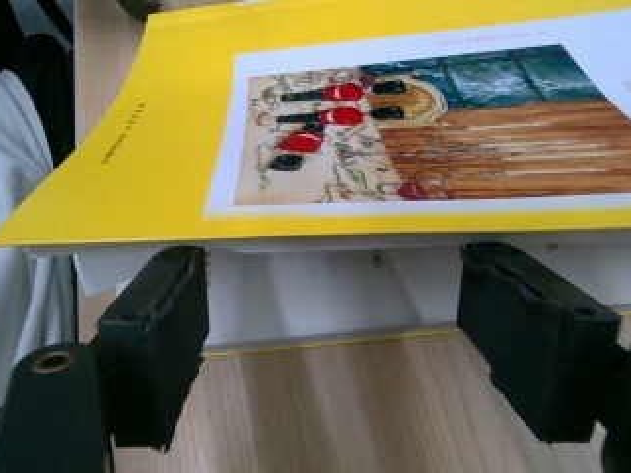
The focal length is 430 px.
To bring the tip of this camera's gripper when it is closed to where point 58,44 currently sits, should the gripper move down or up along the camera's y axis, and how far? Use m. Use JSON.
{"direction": "up", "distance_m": 0.149}

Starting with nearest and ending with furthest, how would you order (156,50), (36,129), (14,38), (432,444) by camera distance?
1. (432,444)
2. (156,50)
3. (36,129)
4. (14,38)

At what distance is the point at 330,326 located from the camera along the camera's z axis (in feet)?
0.431

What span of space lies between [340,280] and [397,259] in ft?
0.065

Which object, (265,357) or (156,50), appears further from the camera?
(156,50)

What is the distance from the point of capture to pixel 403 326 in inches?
5.13

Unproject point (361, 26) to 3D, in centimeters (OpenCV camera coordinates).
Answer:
(1.8, -8.3, 17.0)

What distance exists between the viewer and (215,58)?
163 mm

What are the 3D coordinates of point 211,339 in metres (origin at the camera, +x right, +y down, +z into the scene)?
(-0.032, 0.032, 0.131)

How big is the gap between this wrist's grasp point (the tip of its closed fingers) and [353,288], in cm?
2.6

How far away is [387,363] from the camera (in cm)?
12.6

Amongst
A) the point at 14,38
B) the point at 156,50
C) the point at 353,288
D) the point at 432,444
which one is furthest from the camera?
the point at 14,38

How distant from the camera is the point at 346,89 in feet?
0.455

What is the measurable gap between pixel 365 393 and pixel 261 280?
0.154 feet

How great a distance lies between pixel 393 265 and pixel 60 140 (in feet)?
0.732

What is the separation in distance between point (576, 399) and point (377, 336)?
6.7cm

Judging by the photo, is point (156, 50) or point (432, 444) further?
point (156, 50)

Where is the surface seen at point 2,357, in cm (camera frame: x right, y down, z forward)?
(-13.0, 5.1, 17.1)

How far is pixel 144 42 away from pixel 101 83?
2.8 cm

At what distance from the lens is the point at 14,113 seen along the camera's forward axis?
0.248 m

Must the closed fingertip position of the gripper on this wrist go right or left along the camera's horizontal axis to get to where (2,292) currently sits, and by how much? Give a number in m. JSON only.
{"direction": "left", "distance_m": 0.137}

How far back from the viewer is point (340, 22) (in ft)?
0.565

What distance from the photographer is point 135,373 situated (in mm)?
62

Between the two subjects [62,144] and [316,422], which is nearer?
[316,422]

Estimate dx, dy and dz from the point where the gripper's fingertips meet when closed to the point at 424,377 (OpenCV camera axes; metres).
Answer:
(0.027, 0.032, 0.011)

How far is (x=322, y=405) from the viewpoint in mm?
122
